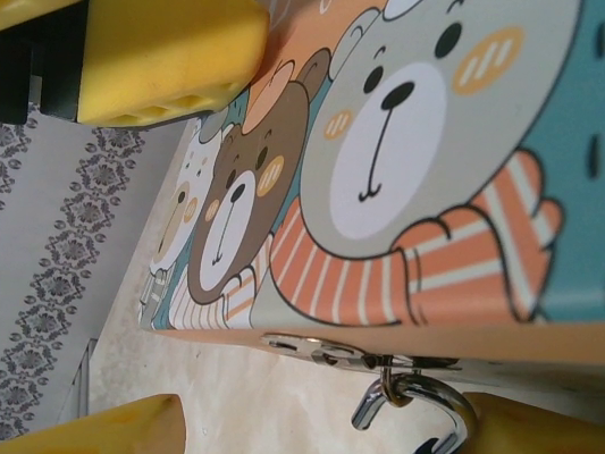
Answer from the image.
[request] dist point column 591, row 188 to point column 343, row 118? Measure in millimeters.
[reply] 42
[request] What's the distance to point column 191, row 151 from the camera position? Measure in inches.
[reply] 6.0
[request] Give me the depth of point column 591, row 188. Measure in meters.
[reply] 0.031
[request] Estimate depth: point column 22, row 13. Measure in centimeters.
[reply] 7.0
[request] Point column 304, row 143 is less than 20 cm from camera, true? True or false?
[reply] true
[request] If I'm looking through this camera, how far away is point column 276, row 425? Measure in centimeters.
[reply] 18.4
